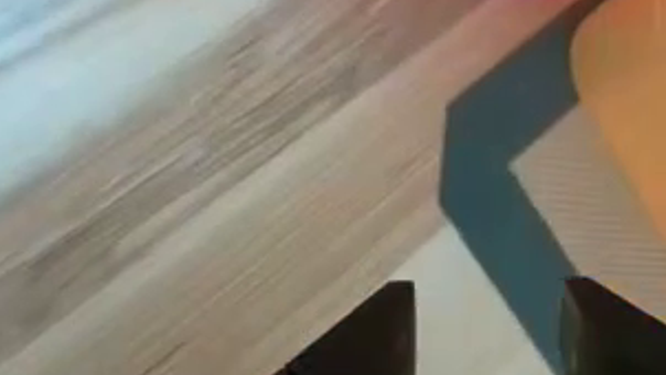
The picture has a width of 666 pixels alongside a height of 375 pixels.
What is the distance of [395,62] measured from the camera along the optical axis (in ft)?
0.67

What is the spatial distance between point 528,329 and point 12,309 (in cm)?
14.0

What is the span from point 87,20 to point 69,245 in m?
0.05

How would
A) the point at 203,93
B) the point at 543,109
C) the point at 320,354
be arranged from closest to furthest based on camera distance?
the point at 320,354 < the point at 203,93 < the point at 543,109

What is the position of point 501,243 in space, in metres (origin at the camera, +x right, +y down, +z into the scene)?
(0.052, 0.017, 0.213)

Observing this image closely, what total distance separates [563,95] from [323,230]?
93 millimetres

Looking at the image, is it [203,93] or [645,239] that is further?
[645,239]

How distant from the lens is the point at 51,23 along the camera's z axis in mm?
176

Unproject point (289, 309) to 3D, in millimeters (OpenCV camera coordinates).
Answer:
(-11, 32, 191)

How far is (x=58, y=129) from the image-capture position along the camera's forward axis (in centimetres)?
17.5

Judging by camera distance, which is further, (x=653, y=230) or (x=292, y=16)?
(x=653, y=230)

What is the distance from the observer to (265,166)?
0.19 metres

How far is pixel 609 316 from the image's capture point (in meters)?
0.09

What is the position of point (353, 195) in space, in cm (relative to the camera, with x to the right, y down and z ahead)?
(0.6, 0.2, 19.8)

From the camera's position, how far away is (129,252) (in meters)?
0.18

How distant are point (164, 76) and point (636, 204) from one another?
6.17 inches

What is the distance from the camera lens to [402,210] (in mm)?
202

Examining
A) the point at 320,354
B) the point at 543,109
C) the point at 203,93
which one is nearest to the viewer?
the point at 320,354

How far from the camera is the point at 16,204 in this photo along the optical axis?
6.73 inches

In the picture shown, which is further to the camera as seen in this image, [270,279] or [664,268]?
[664,268]

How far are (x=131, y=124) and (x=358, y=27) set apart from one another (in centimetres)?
6.7

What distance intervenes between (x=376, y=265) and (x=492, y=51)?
0.250 ft

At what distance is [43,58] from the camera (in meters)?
0.17
